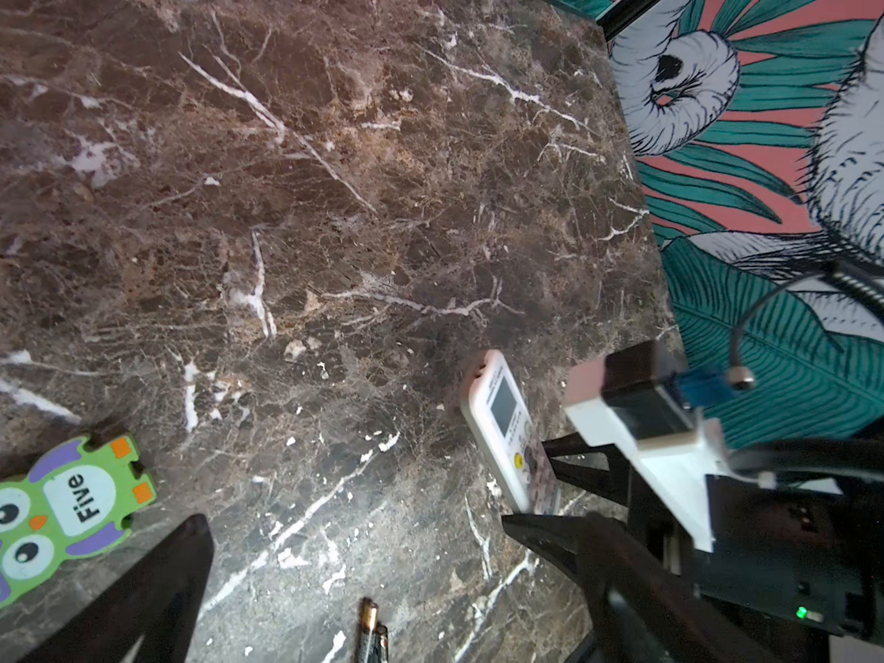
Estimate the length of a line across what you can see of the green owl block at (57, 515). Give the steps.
Actual size: about 4.7 cm
Opposite edges: (31, 468), (80, 557)
Apparent size = sqrt((80 - 31)^2 + (557 - 468)^2) = 102 px
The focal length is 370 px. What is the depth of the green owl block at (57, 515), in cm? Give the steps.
Distance = focal length * actual size / apparent size = 370 * 4.7 / 102 = 17.0 cm
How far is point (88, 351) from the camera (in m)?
0.208
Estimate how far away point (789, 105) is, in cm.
50.6
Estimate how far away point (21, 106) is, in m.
0.209
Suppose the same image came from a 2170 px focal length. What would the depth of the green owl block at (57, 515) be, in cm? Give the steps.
Distance = focal length * actual size / apparent size = 2170 * 4.7 / 102 = 100.0 cm
